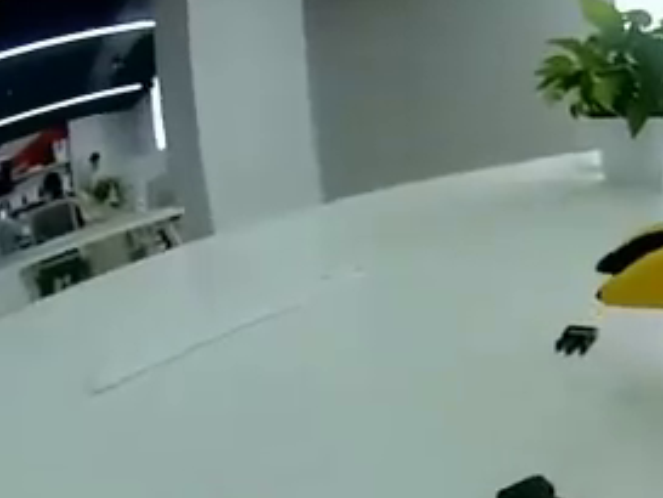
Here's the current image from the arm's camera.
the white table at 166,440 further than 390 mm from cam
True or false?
false
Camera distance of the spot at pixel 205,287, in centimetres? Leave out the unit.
57.1
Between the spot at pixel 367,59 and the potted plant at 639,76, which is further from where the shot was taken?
spot at pixel 367,59
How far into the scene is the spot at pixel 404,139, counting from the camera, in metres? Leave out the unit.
3.306
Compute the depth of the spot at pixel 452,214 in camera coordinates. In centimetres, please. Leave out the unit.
70.0
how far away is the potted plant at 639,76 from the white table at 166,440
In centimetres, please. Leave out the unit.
85.2
